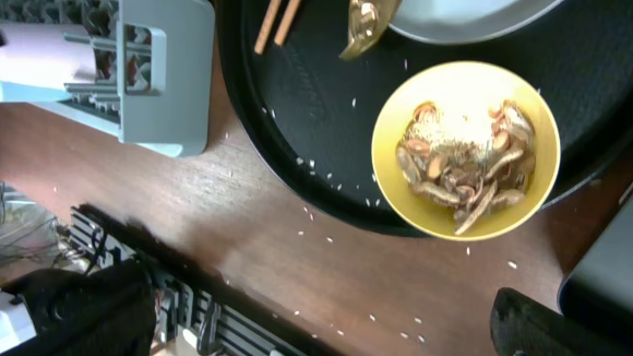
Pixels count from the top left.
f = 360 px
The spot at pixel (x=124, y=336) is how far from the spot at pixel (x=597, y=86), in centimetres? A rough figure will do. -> I get 29 cm.
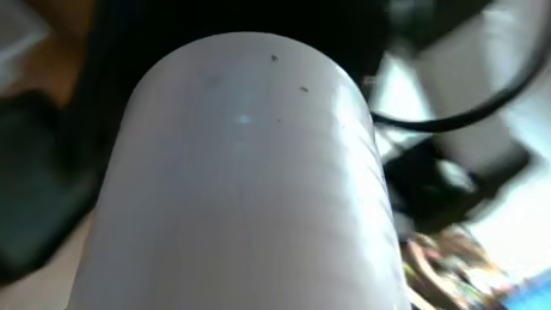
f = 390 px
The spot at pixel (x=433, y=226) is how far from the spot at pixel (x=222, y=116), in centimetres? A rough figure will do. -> I get 38 cm.
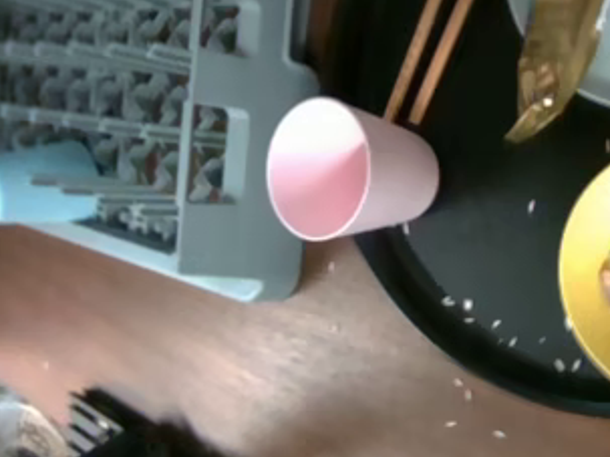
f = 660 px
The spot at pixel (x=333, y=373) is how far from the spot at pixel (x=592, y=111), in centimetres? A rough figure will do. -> I get 26 cm.
